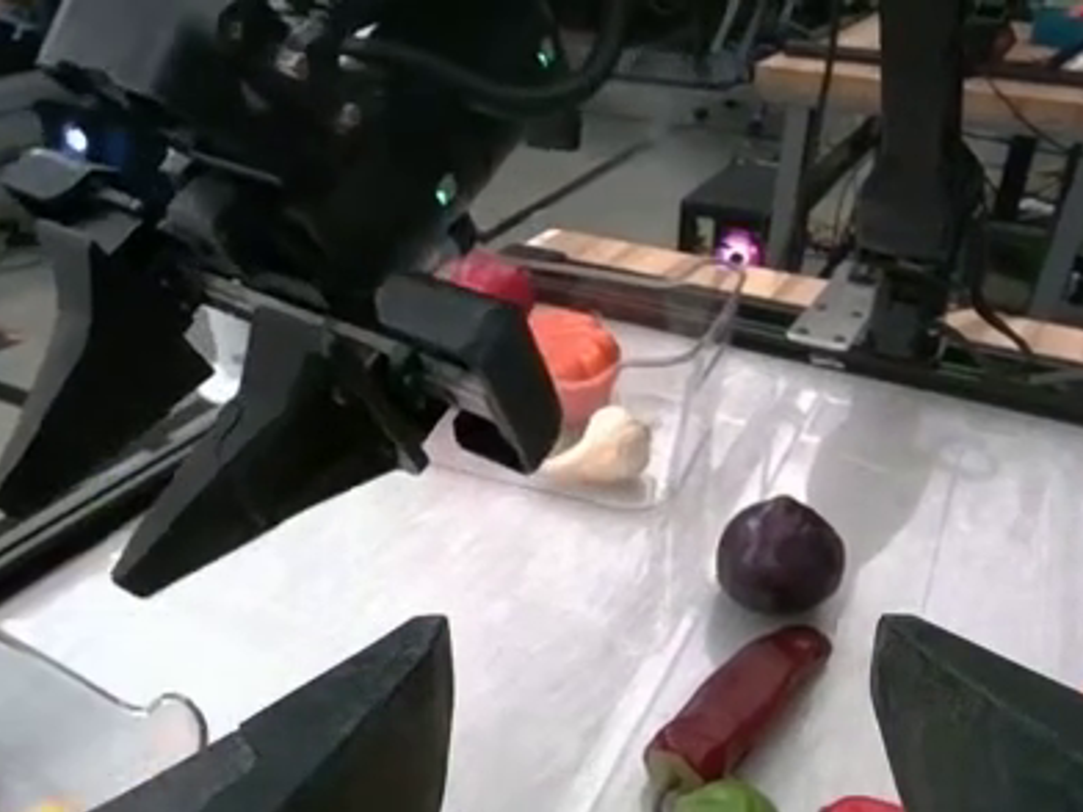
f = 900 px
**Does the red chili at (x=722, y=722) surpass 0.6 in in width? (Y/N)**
Y

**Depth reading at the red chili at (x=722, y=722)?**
14.7 in

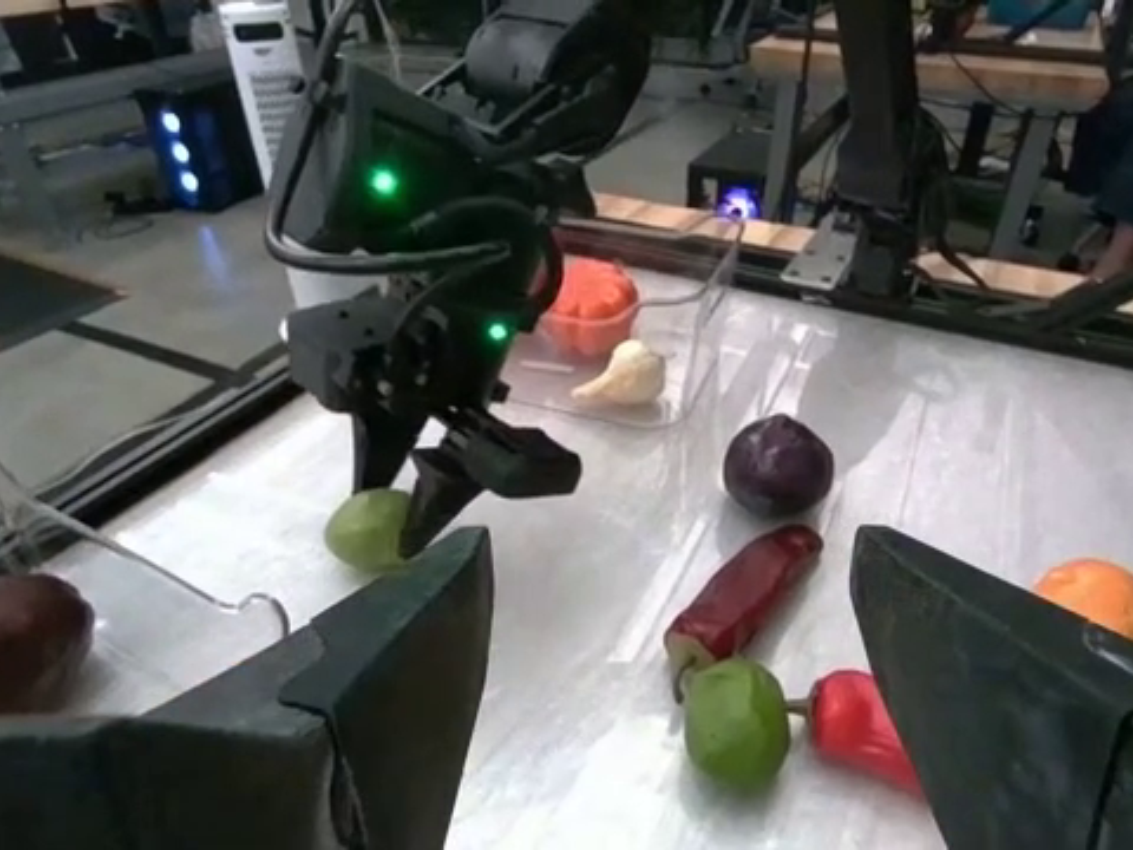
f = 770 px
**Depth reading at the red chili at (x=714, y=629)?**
14.3 in

